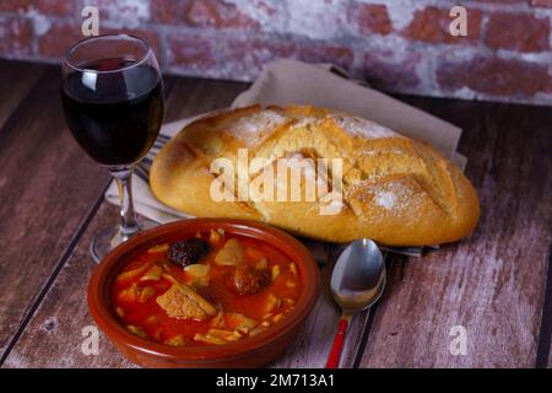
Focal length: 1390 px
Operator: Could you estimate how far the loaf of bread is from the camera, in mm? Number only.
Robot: 1122
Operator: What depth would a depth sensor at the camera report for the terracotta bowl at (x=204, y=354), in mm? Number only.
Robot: 976
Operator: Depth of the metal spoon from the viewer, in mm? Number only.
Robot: 1079
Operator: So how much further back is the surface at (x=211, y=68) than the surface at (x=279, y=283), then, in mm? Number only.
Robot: 383
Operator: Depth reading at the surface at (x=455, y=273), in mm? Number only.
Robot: 1115
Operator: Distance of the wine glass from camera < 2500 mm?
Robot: Yep.
